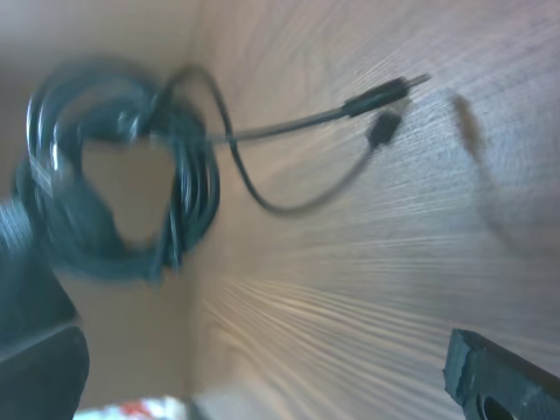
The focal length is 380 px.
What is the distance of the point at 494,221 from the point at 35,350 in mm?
188

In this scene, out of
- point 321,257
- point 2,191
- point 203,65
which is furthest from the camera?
point 2,191

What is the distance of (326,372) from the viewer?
1.079ft

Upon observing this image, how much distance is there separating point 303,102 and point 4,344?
28.8 cm

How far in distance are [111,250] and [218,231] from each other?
0.466 meters

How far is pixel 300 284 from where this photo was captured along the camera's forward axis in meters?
0.368

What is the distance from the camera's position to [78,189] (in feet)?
0.536

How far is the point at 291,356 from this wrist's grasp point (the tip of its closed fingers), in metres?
0.320

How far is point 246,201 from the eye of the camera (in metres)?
0.506

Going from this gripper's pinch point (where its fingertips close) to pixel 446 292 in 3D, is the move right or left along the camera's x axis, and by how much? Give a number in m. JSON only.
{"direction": "right", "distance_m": 0.094}

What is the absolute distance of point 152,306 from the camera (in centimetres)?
84.2

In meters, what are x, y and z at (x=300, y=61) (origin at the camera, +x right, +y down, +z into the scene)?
(0.019, -0.141, 0.357)

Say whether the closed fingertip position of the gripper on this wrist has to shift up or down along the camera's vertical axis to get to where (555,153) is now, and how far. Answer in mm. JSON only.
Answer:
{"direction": "up", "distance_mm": 58}

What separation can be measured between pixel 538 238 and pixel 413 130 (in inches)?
3.69

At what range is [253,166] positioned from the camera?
47.9cm

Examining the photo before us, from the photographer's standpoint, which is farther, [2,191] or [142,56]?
[142,56]

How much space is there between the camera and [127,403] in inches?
31.99

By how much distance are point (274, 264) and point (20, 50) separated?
0.777 meters

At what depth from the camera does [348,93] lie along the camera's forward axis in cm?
28.9

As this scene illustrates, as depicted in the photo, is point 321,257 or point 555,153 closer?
point 555,153

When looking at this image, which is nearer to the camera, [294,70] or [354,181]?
[354,181]

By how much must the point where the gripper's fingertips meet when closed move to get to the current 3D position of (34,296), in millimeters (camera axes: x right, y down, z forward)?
(-117, 8, 85)

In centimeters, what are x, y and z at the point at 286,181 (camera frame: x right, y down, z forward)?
(0.6, -2.9, 39.0)

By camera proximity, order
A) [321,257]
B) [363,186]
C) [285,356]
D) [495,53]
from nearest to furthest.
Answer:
1. [495,53]
2. [363,186]
3. [321,257]
4. [285,356]

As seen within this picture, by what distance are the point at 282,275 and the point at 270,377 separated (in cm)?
13.6

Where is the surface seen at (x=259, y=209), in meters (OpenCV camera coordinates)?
(-0.025, -0.001, 0.461)

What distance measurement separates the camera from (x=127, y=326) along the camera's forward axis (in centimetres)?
81.9
